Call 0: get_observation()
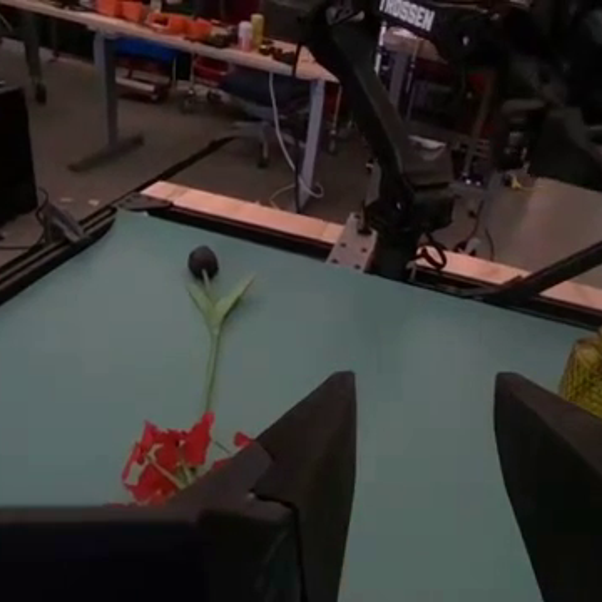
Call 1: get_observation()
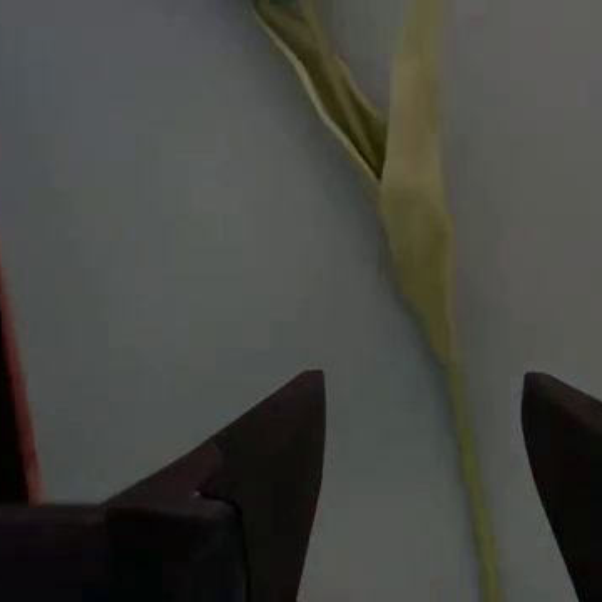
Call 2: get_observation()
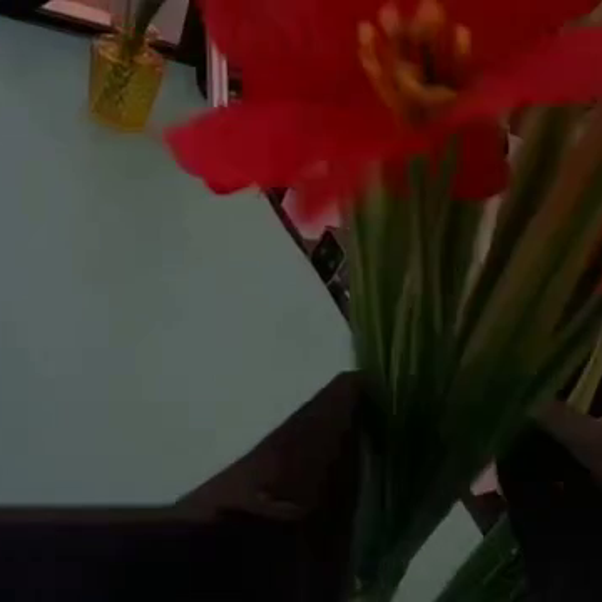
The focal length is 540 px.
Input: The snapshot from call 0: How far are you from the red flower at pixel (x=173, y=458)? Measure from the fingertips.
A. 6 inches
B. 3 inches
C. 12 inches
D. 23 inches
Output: C. 12 inches
